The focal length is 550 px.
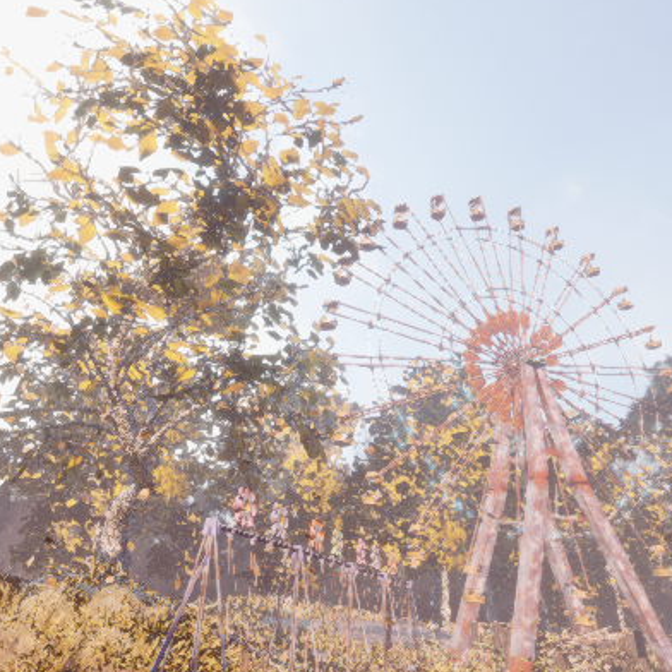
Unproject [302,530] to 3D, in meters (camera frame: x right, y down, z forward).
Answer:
(-3.75, 20.94, 60.14)

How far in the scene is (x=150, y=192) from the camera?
22.6 meters

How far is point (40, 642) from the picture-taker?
20492 millimetres

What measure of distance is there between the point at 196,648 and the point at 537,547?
38308 millimetres

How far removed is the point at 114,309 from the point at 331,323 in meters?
31.1

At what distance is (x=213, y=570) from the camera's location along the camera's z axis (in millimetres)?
62203

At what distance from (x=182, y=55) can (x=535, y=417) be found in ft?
142

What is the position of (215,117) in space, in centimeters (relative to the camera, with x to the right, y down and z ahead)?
(-473, -854, 2087)

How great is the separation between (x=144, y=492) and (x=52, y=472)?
45.1 meters

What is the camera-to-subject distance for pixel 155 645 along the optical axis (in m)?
20.9

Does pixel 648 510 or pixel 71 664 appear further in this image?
pixel 648 510

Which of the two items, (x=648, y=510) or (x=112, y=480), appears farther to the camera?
(x=648, y=510)

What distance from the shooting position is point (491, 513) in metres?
48.4

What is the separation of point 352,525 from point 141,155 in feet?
158

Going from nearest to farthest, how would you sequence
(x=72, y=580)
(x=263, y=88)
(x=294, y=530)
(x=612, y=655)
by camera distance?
(x=263, y=88) → (x=72, y=580) → (x=612, y=655) → (x=294, y=530)

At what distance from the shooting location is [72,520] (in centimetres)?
5593

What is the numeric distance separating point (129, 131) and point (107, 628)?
1936 centimetres

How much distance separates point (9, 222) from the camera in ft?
62.9

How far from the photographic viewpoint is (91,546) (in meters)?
55.1

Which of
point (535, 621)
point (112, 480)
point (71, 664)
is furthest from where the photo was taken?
point (112, 480)

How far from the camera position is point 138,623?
23.5 metres

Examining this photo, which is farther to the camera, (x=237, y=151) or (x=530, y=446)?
(x=530, y=446)

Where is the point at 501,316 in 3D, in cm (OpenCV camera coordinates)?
(1734, -224, 5859)
